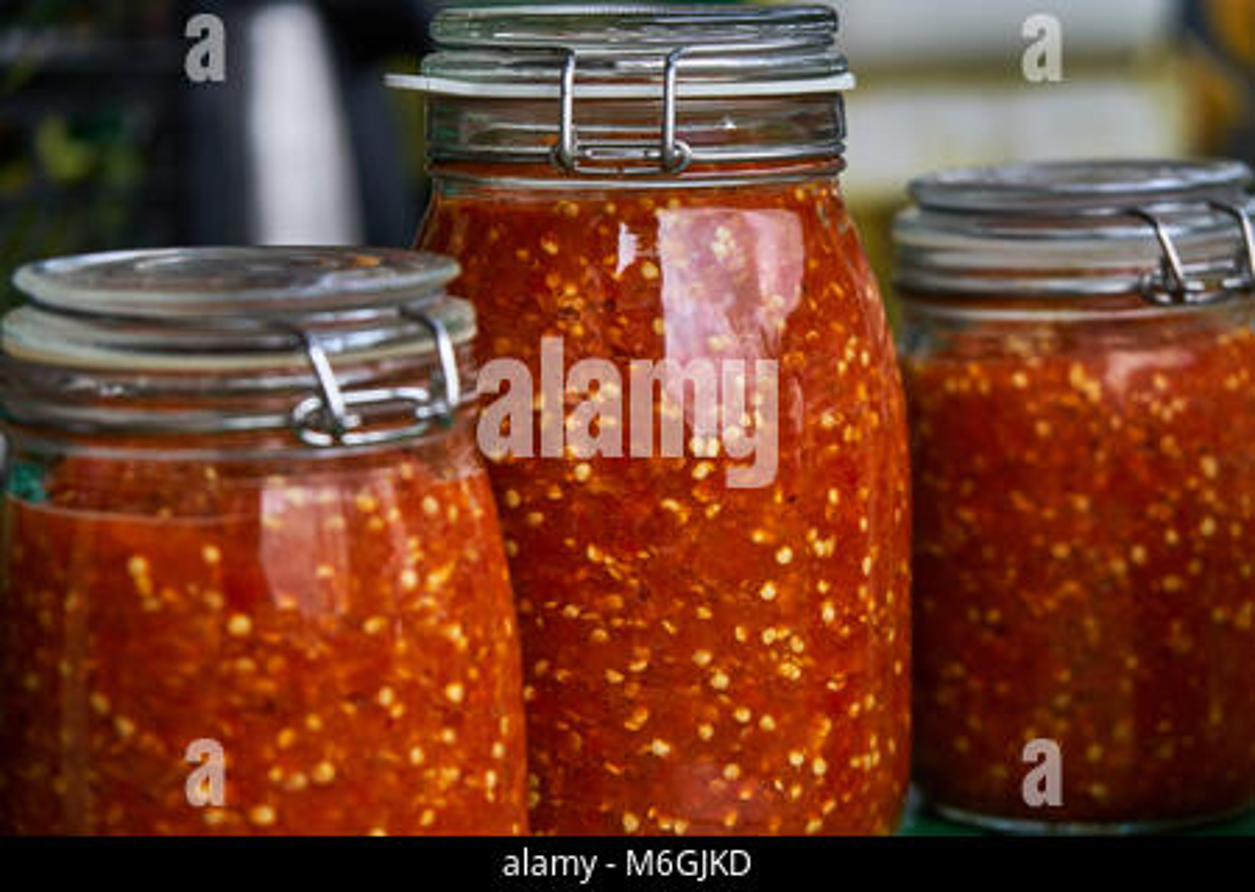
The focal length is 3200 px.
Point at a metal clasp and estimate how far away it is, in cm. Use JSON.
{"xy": [358, 405], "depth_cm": 68.2}
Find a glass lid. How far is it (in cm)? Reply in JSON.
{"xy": [232, 282], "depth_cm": 69.2}
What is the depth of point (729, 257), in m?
0.77
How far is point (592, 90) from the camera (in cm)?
75.2
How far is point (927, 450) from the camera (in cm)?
86.8
